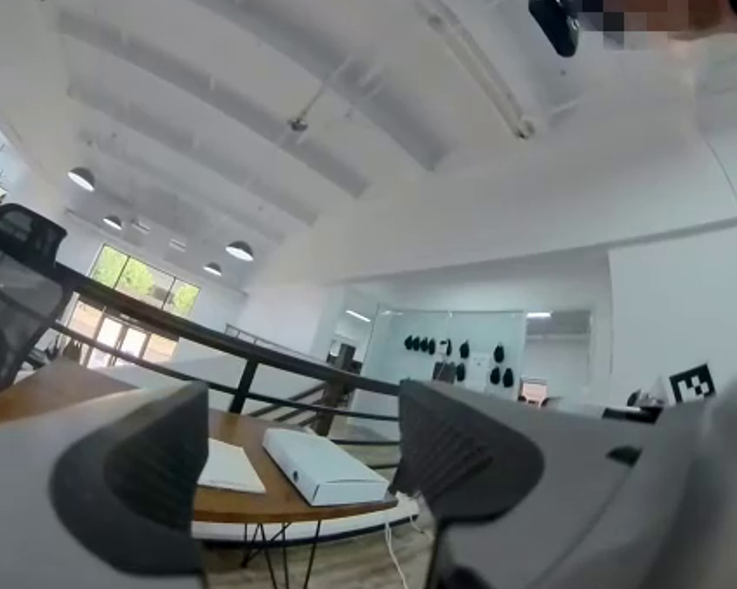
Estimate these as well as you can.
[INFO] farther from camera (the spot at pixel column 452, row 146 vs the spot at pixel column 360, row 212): The spot at pixel column 360, row 212
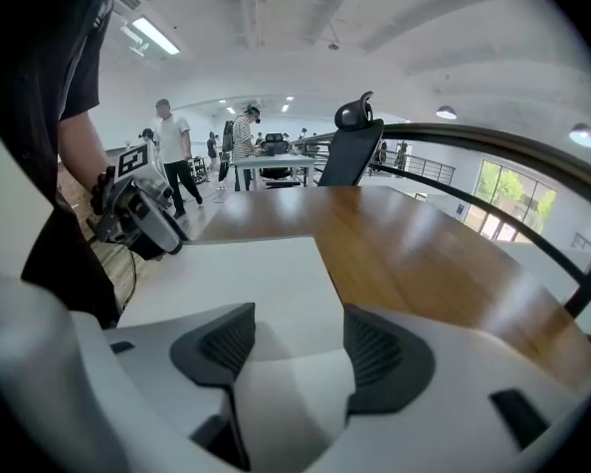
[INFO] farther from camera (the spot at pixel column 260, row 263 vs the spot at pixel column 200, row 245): The spot at pixel column 200, row 245
